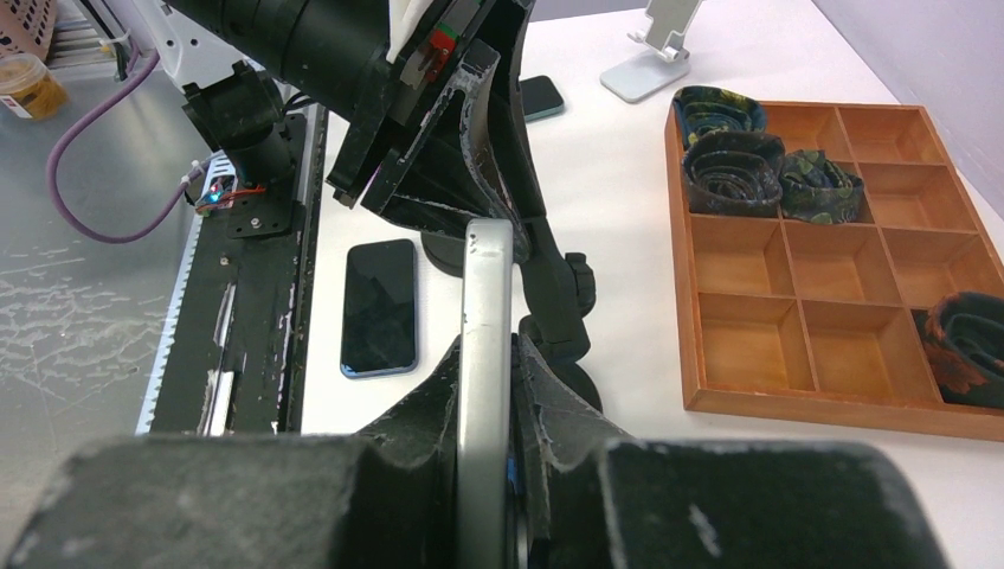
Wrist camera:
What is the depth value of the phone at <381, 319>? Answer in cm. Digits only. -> 48.7
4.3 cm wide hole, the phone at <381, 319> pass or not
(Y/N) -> N
